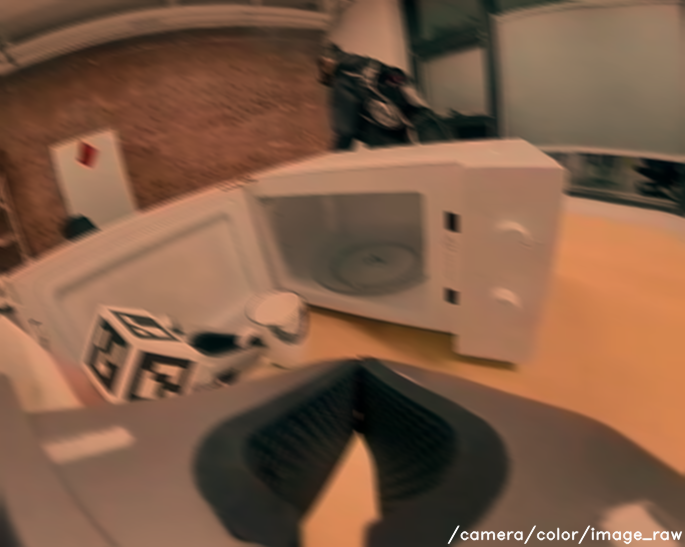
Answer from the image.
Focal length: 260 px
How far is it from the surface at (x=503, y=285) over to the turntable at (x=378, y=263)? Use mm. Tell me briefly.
Just about 284 millimetres.
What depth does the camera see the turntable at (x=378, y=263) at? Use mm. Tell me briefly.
Maybe 507 millimetres.
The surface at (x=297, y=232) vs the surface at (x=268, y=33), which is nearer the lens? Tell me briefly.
Looks like the surface at (x=297, y=232).
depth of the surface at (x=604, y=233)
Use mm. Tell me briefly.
483 millimetres or so.
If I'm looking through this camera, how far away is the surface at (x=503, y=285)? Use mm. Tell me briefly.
Around 243 millimetres.
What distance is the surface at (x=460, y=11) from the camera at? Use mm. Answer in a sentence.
Its depth is about 1597 millimetres.
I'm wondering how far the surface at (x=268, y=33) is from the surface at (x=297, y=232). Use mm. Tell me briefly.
About 3271 millimetres, straight-line.
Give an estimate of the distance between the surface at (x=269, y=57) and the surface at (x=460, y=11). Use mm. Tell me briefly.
Just about 2166 millimetres.
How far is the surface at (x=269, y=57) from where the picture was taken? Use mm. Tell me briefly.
Roughly 2387 millimetres.
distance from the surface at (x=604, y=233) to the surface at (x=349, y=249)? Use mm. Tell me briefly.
675 millimetres or so.
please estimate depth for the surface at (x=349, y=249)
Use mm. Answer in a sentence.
It's about 585 millimetres away.
